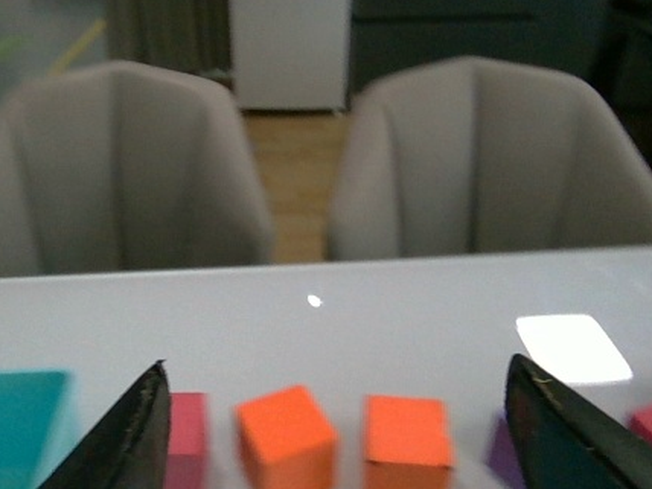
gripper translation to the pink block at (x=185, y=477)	6.6 cm left, 30.4 cm down and 21.4 cm forward.
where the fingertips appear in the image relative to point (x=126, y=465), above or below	Above.
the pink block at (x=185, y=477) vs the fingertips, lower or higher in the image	Lower.
